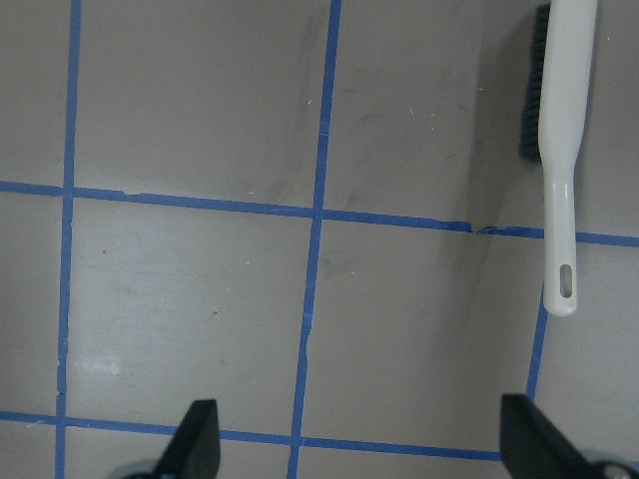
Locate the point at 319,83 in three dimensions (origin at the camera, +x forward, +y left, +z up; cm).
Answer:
(44.0, 0.1, 15.0)

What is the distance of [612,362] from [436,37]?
1.230 feet

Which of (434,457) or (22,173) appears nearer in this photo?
(22,173)

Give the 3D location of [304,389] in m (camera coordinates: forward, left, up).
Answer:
(0.479, 0.017, -0.154)

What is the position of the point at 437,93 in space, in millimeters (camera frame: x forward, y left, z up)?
(442, -112, 141)

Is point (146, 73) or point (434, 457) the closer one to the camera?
point (146, 73)

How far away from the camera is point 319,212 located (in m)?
0.456

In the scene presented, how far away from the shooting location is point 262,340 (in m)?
0.472

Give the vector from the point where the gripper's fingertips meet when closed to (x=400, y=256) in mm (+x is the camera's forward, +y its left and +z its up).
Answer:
(302, -68, 42)

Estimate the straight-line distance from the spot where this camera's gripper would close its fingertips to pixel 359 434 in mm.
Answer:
358

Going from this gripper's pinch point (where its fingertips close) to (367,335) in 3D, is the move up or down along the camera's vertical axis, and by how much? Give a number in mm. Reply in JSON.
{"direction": "down", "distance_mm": 39}

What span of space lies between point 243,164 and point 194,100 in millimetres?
75

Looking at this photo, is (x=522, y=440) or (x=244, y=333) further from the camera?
(x=244, y=333)

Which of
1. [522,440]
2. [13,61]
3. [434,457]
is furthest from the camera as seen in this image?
[434,457]

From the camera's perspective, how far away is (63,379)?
47.5cm

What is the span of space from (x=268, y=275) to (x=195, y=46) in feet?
0.751

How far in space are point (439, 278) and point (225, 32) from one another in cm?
31.5

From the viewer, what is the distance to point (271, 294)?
46.6 centimetres

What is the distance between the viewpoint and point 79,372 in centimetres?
47.4

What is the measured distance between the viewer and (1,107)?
0.439 m

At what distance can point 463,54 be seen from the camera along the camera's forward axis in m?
0.437

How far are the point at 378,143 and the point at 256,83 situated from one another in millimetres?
130

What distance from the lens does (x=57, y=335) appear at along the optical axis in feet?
1.538

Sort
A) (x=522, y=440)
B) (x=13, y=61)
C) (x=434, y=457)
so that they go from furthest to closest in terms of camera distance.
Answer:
(x=434, y=457) → (x=13, y=61) → (x=522, y=440)

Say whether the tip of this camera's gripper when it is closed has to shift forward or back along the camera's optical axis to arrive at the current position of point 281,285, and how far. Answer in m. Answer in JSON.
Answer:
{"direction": "forward", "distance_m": 0.304}

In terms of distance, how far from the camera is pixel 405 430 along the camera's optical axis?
19.14 inches

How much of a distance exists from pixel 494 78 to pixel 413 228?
0.528 ft
